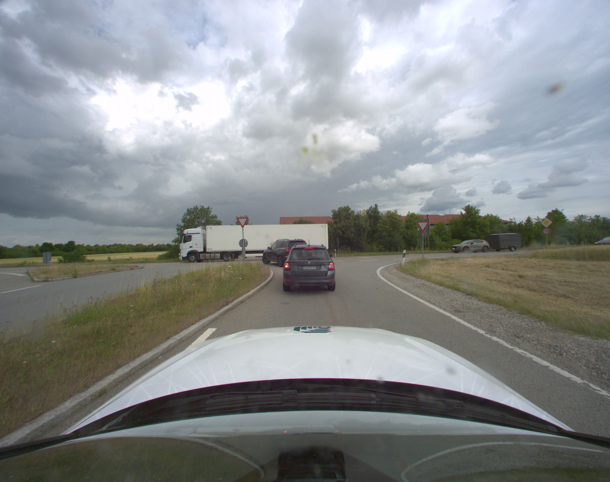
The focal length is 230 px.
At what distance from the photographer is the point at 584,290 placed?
6.84m

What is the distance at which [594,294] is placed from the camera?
6339 millimetres

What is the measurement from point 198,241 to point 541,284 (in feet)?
86.8

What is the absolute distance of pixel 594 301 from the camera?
563cm

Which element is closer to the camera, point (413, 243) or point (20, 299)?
point (20, 299)

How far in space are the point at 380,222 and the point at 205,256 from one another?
96.4ft

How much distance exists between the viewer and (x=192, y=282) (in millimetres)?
8074

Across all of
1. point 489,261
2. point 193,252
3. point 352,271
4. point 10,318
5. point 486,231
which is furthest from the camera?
point 486,231

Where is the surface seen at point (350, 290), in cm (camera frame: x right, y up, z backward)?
(131, -159, -721)

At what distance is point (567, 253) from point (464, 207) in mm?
32270

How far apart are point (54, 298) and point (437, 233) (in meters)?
49.6

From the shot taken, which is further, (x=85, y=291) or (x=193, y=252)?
(x=193, y=252)

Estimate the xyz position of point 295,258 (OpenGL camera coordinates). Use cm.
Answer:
(-41, -56, -670)

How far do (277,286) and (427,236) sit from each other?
38627 millimetres

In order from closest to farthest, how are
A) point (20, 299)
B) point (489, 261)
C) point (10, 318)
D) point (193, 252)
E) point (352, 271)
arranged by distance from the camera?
point (10, 318) → point (20, 299) → point (352, 271) → point (489, 261) → point (193, 252)

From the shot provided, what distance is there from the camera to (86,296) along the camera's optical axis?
732 centimetres

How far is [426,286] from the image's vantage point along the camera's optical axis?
25.4 ft

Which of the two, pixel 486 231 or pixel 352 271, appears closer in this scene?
pixel 352 271

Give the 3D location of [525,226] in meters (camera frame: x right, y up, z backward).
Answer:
(39.81, 2.36, -42.11)

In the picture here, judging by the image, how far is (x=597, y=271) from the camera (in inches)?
402

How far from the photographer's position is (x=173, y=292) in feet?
21.6

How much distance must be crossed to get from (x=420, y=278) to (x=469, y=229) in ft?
134

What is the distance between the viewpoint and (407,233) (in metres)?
40.5
